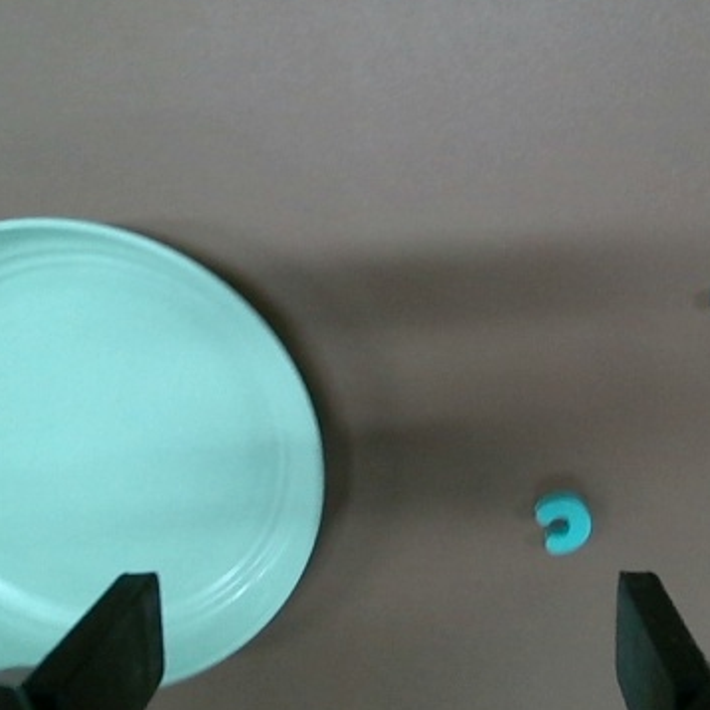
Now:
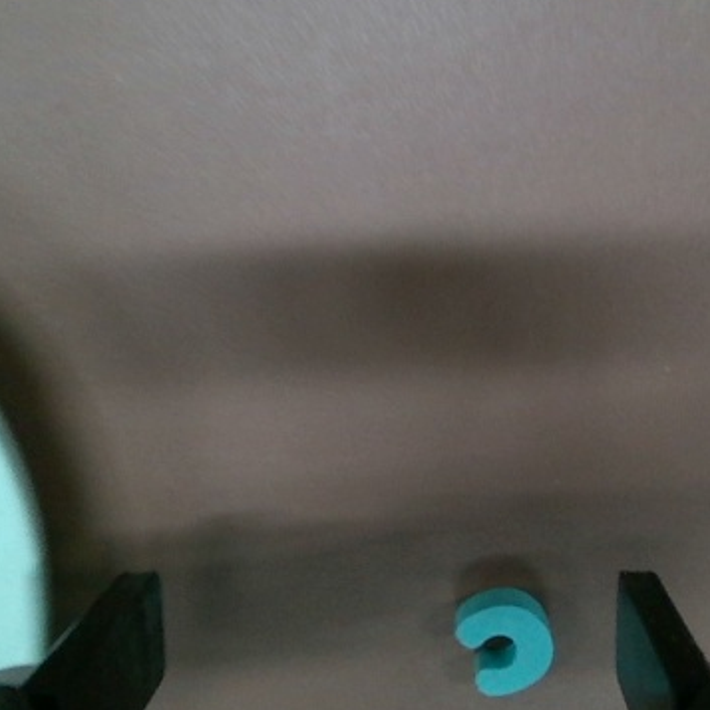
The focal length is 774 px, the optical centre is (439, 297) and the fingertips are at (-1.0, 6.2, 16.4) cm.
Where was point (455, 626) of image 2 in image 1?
[535, 510]
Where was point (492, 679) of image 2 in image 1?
[555, 543]
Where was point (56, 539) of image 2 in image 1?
[322, 427]
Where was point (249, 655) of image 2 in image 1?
[414, 514]
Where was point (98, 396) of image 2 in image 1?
[320, 339]
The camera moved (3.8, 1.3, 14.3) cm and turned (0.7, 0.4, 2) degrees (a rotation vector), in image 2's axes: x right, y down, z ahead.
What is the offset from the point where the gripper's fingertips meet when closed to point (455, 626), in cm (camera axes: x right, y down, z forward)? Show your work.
Match in image 1: (535, 510)
Lens distortion: small
Corrected for the turn = (535, 510) rotated by (-0.7, -0.4, -2) degrees = (537, 517)
Disparity in y = 517 - 626 = -109 px
Pixels from centre = 517 - 297 = 220 px
Depth = (focal length * move down - pixels from centre * move ahead) / disparity = (774 * 1.3 - 220 * 14.3) / (-109) = (1006.2 - 3146) / (-109) = -2139.8 / (-109) = 19.6 cm
Right of the camera = (x - centre x) * depth / focal length = (455 - 439) * 19.6 / 774 = 0.4 cm
Down from the camera = (y - centre y) * depth / focal length = (626 - 297) * 19.6 / 774 = 8.3 cm
From the fingertips = (right, down, depth) - fingertips = (0.4, 8.3, 19.6) - (-1.0, 6.2, 16.4) = (1.4, 2.1, 3.2) cm
Would the fingertips close on that exact spot? no
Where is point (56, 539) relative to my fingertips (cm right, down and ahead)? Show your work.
Match in image 1: (322, 427)
Lens distortion: small
Corrected for the turn = (322, 427) rotated by (-0.7, -0.4, -2) degrees = (321, 441)
Disparity in x = 321 - 56 = 265 px
Pixels from centre = 321 - 439 = -118 px
Depth = (focal length * move right - pixels from centre * move ahead) / disparity = (774 * 3.8 - (-118) * 14.3) / 265 = (2941.2 - (-1687.4)) / 265 = 4628.6 / 265 = 17.5 cm
Right of the camera: about -8.8 cm
Down from the camera: about 5.6 cm
From the fingertips = (right, down, depth) - fingertips = (-8.8, 5.6, 17.5) - (-1.0, 6.2, 16.4) = (-7.8, -0.6, 1.1) cm
Would the fingertips close on that exact spot? no
